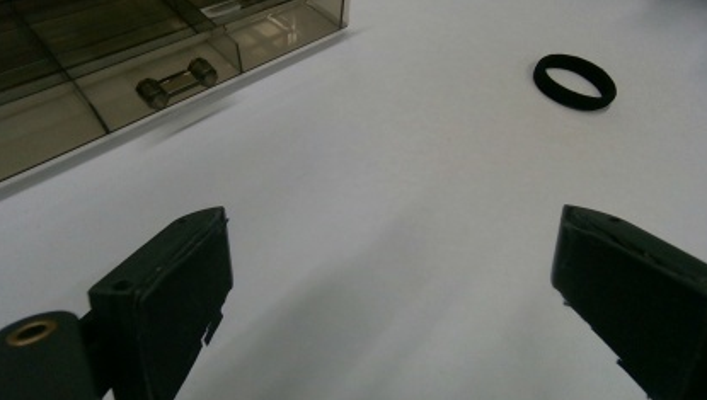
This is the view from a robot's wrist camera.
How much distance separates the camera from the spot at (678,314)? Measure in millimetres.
63 mm or so.
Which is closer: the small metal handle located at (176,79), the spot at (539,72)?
Closer: the small metal handle located at (176,79)
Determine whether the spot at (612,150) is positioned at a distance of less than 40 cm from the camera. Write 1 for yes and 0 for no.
1
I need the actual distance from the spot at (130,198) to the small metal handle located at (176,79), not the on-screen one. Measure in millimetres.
Roughly 58 mm.
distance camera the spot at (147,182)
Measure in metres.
0.161 m, roughly.
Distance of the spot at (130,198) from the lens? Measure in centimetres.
Maybe 15.6 cm.
